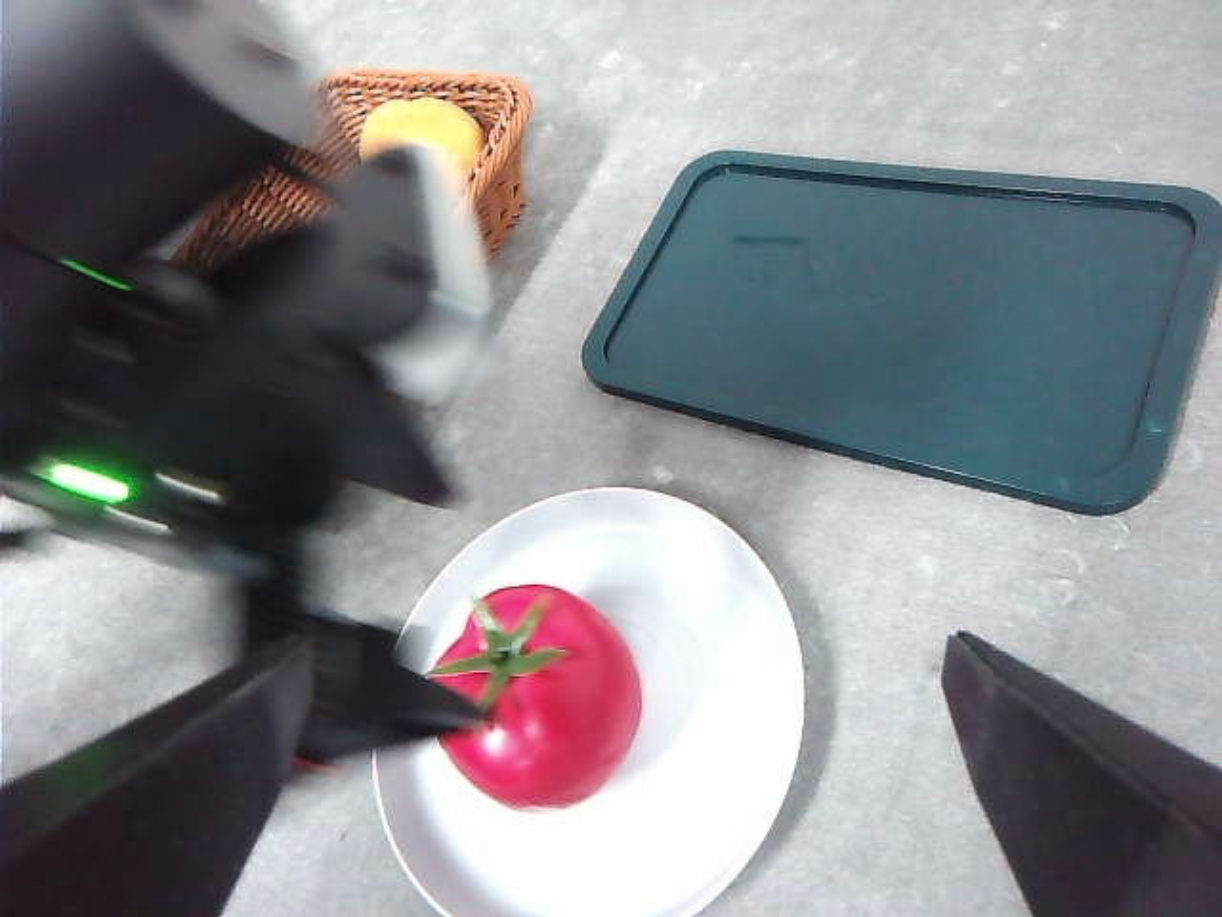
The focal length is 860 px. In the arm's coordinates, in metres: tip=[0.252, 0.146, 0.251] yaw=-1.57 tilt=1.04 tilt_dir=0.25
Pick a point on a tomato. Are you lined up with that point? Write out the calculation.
Tomato: at (541, 660)
Going straight down, the gripper lands at: (879, 902)
Offset right in the picture ≈ -0.091 m
Offset up in the picture ≈ 0.069 m
Picture right, in the arm's axes = (cos(yaw), sin(yaw)) = (cos(-1.57), sin(-1.57)) = (0.001, -1.000)
Picture up, in the arm's axes = (-sin(yaw), cos(yaw)) = (1.000, 0.001)
Move = offset right · picture right + offset up · picture up = -0.091 · (0.001, -1.000) + 0.069 · (1.000, 0.001) = (0.069, 0.091) m
New position = tip + move = (0.252, 0.146) + (0.069, 0.091) = (0.321, 0.237) m
Length of the move = √(0.069² + 0.091²) = 0.114 m
Lined up (within 0.02 m)? 0.114 ≥ 0.02, so no
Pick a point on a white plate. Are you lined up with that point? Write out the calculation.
White plate: at (655, 845)
Going straight down, the gripper lands at: (879, 902)
Offset right in the picture ≈ -0.077 m
Offset up in the picture ≈ 0.022 m
Picture right, in the arm's axes = (cos(yaw), sin(yaw)) = (cos(-1.57), sin(-1.57)) = (0.001, -1.000)
Picture up, in the arm's axes = (-sin(yaw), cos(yaw)) = (1.000, 0.001)
Move = offset right · picture right + offset up · picture up = -0.077 · (0.001, -1.000) + 0.022 · (1.000, 0.001) = (0.022, 0.077) m
New position = tip + move = (0.252, 0.146) + (0.022, 0.077) = (0.274, 0.223) m
Length of the move = √(0.022² + 0.077²) = 0.080 m
Lined up (within 0.02 m)? 0.080 ≥ 0.02, so no
